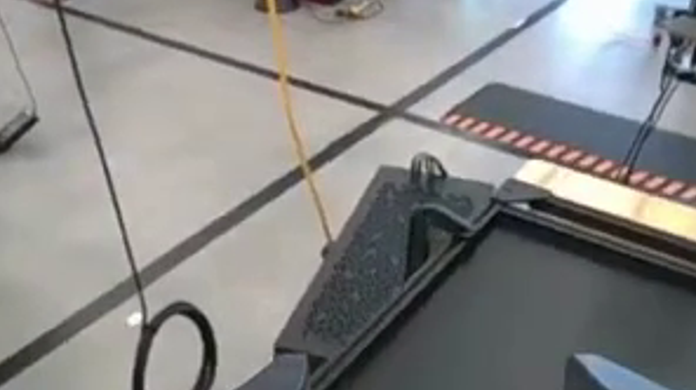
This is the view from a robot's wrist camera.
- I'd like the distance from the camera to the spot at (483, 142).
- 307 cm
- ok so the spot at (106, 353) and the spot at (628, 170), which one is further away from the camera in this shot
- the spot at (628, 170)
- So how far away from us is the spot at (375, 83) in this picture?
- 355 cm
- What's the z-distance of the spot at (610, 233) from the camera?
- 94 cm
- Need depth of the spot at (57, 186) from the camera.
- 272 cm
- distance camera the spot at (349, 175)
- 282 cm
